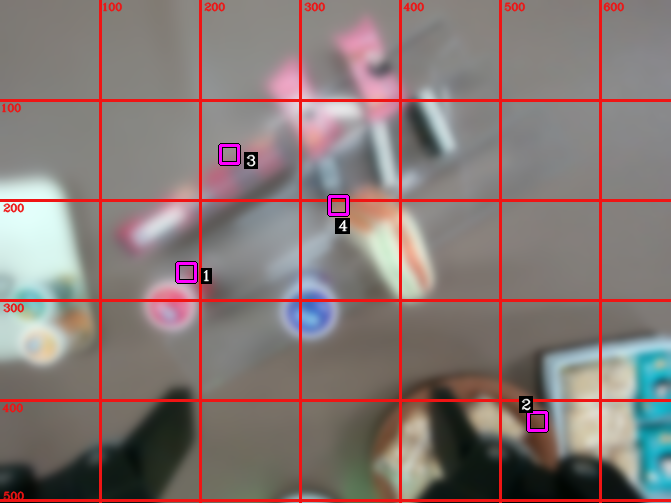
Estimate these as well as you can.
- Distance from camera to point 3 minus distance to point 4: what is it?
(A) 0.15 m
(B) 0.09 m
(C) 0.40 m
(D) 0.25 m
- (A) 0.15 m
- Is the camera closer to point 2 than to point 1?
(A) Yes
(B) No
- (B) No
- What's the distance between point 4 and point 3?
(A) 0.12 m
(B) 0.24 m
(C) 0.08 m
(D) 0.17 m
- (B) 0.24 m
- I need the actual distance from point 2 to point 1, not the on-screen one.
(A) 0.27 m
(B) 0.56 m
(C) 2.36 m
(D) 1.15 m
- (B) 0.56 m
